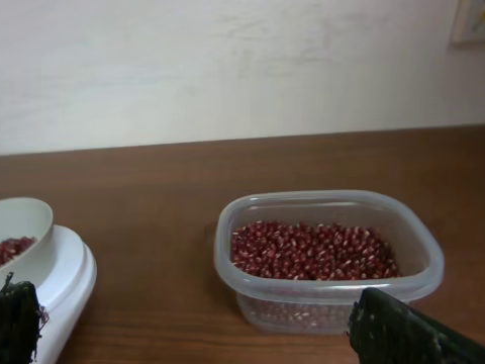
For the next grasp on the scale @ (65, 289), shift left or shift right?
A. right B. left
B.
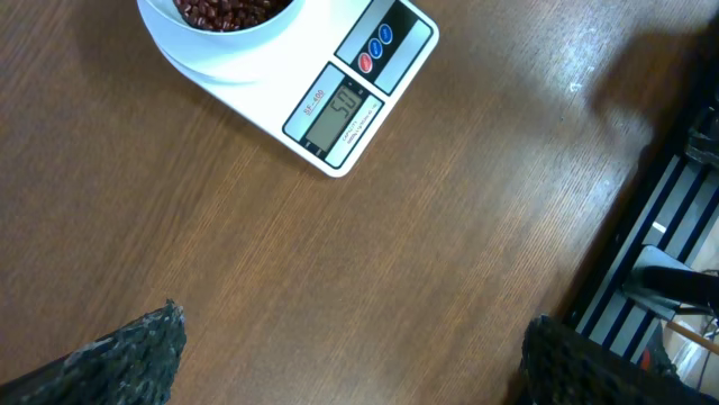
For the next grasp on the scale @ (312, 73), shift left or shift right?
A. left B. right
A.
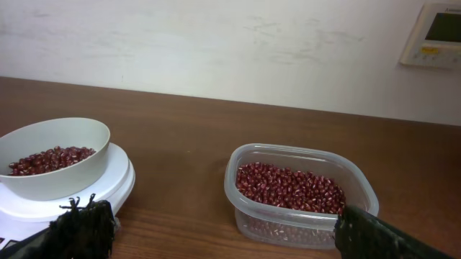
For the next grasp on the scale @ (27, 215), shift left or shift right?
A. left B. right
A.
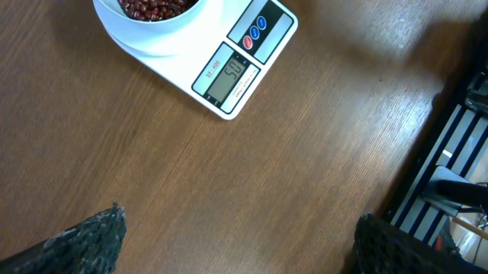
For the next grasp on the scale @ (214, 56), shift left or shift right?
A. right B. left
B.
